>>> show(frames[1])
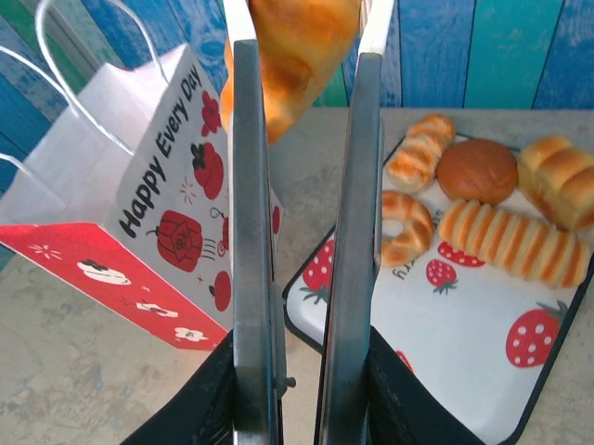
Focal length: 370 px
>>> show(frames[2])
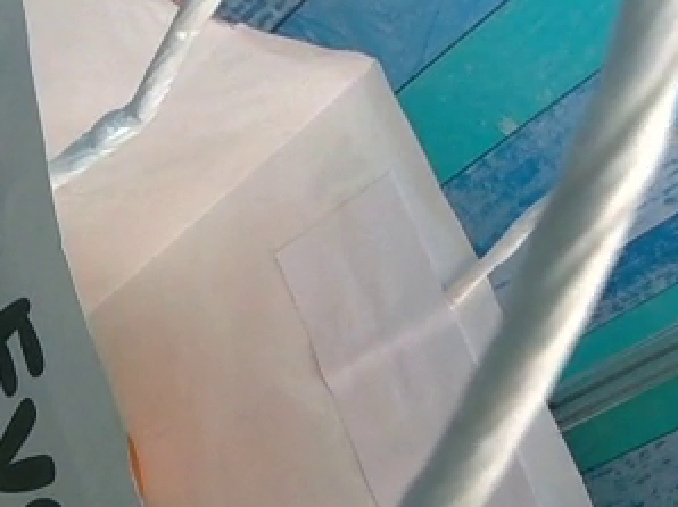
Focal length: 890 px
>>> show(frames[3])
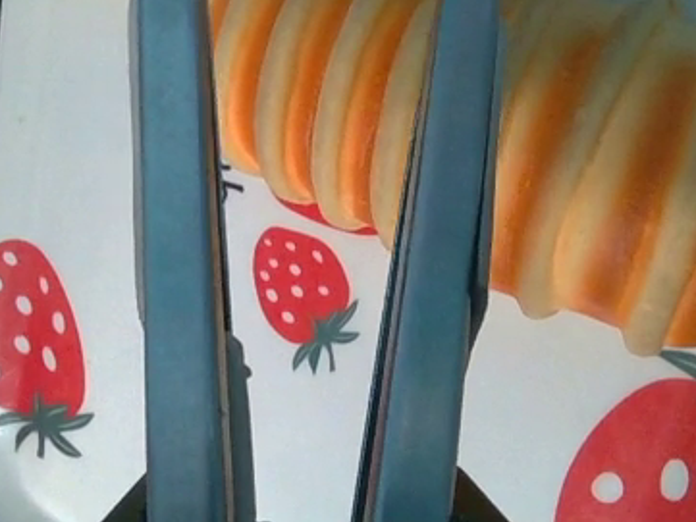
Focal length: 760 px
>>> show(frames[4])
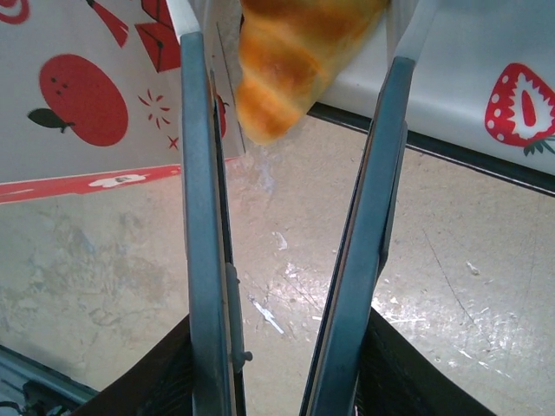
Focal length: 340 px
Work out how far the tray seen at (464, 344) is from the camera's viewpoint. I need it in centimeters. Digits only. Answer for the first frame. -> 36.7
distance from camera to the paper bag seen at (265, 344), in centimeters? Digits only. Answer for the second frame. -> 25.7
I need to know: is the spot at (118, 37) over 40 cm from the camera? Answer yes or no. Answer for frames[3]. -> No.
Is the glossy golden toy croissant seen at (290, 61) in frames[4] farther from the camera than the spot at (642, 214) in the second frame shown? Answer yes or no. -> No.
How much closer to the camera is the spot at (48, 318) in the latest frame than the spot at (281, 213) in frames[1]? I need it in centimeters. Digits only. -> 11.7
